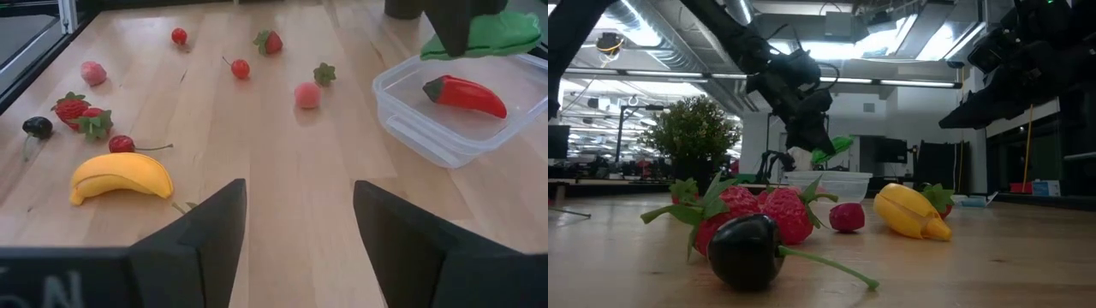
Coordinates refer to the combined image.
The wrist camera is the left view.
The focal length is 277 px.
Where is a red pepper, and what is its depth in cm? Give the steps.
Location: (464, 94)
Edges: (463, 108), (469, 81)
Size in pixels = √((469 - 463)² + (108 - 81)²) = 28 px
Actual size ≈ 3.0 cm
Depth = focal length · actual size / size in pixels = 277 · 3.0 / 28 = 29.7 cm
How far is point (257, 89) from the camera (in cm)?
36.7
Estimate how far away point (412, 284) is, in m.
0.070
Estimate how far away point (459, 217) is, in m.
0.228
